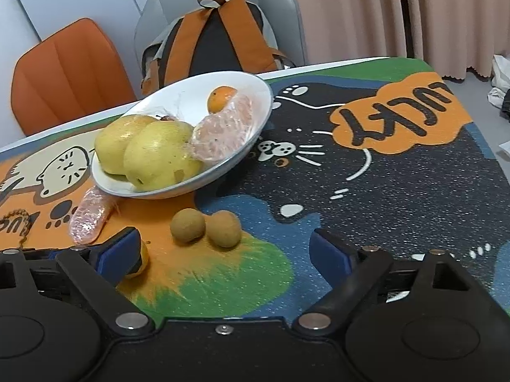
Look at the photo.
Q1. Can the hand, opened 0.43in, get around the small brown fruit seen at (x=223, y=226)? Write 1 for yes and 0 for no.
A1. 0

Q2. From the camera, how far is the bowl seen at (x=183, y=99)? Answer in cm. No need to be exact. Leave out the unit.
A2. 40

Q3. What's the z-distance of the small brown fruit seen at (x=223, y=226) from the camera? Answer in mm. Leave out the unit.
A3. 224

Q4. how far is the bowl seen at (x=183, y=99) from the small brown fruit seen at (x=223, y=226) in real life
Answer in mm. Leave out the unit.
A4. 219

